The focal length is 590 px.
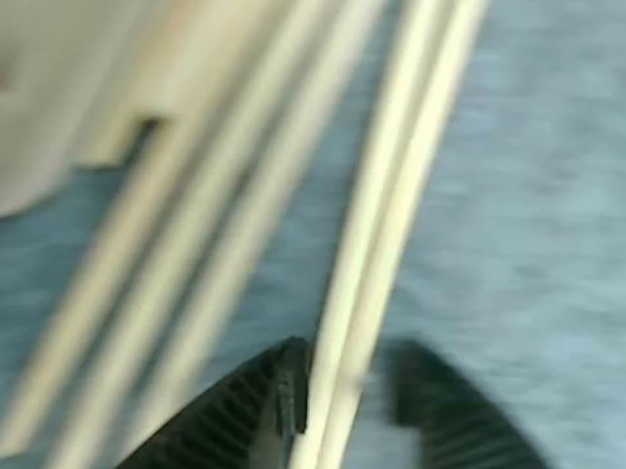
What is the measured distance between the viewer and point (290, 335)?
0.420 feet

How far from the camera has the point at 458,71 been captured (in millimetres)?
120

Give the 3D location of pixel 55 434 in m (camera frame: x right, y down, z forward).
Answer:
(-0.054, 0.042, 0.128)

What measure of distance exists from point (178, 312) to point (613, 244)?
0.094m

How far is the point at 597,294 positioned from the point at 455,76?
2.22 inches

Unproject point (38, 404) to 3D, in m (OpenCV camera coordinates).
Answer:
(-0.057, 0.035, 0.127)

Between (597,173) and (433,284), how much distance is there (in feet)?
0.137

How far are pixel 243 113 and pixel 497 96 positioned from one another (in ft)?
0.170

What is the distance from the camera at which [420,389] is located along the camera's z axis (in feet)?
0.355

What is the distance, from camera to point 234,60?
11.8 centimetres

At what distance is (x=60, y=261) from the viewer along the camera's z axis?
0.408 feet

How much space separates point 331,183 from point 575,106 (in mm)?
53

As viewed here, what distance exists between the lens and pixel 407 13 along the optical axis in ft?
0.396

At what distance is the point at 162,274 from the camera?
12.3 cm

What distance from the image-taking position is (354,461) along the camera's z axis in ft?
0.426

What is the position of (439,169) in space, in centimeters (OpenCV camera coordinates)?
(2.7, -1.4, 12.3)

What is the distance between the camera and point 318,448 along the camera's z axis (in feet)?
0.425
